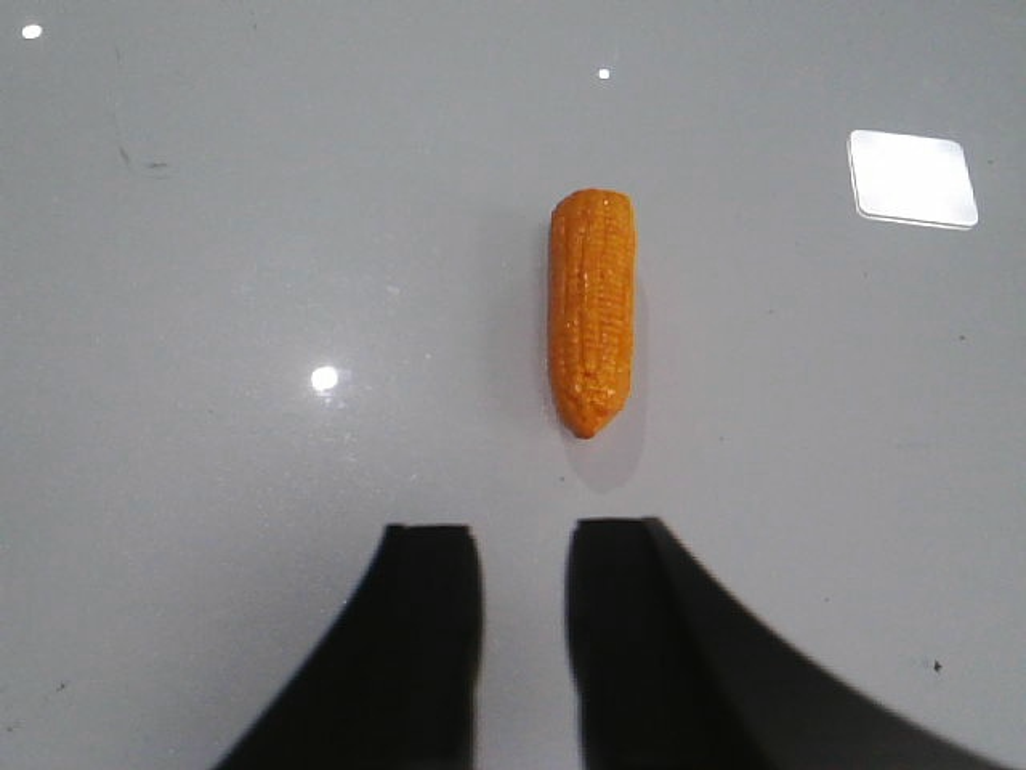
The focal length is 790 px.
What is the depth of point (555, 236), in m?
0.40
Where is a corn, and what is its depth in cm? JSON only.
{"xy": [592, 313], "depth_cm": 36.3}
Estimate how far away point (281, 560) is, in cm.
33.3
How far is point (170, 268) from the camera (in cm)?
41.1
